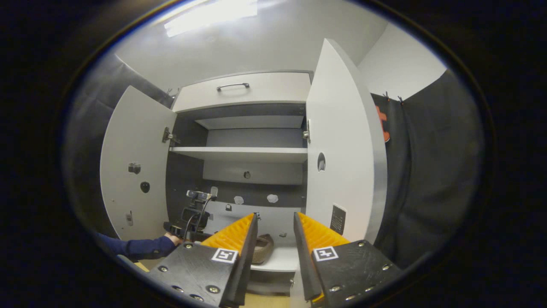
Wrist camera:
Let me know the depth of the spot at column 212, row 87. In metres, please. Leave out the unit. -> 0.402
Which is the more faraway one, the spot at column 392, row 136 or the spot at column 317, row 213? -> spot at column 392, row 136
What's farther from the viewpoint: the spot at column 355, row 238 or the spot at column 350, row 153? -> spot at column 350, row 153
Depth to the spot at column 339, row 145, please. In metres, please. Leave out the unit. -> 0.149
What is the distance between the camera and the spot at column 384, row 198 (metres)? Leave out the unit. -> 0.078
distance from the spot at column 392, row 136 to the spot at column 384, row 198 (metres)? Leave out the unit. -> 0.845
